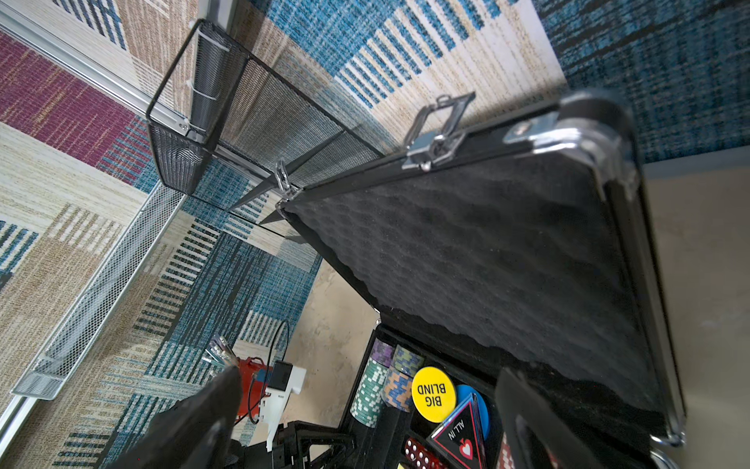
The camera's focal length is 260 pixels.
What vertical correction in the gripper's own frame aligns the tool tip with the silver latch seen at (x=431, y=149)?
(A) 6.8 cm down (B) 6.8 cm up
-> B
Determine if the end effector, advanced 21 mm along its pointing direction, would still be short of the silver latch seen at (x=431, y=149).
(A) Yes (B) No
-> A
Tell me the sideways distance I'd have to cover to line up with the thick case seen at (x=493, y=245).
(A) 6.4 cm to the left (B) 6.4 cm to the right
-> B
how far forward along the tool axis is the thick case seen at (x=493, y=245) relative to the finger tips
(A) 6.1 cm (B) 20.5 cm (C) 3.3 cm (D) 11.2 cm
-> A
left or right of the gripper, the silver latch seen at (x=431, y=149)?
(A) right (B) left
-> A
